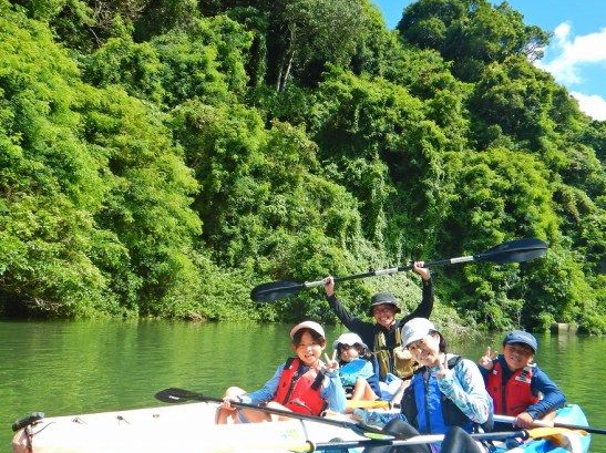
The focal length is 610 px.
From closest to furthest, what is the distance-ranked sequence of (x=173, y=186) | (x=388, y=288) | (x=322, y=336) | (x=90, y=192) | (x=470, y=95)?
(x=322, y=336) < (x=90, y=192) < (x=173, y=186) < (x=388, y=288) < (x=470, y=95)

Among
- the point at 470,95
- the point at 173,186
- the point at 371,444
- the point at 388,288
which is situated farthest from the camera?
the point at 470,95

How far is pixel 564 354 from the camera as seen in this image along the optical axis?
14.2m

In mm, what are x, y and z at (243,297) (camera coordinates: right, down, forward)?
(-1770, 2106, 18151)

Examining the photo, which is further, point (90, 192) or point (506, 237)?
point (506, 237)

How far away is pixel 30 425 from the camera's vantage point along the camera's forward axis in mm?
3155

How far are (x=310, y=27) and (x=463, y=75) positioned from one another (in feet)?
36.5

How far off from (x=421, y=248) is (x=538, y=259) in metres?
4.34

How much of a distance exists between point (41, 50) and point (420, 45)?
23457mm

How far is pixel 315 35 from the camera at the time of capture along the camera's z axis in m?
24.8

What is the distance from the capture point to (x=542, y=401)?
4330mm

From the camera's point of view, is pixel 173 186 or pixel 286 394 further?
pixel 173 186

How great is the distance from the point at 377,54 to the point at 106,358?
2198cm

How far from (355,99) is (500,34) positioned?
12.5 meters

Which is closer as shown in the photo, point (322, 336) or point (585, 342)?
point (322, 336)

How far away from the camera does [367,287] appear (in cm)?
2021

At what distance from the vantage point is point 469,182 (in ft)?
80.0

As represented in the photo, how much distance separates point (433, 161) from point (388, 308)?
18.8 m

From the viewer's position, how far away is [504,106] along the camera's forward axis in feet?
91.5

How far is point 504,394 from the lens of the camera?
183 inches

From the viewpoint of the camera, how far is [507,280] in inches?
911

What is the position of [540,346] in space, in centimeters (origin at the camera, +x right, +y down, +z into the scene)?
(649, 328, 1672)

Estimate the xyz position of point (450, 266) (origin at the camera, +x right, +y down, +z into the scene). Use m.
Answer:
(5.91, 1.61, 24.61)
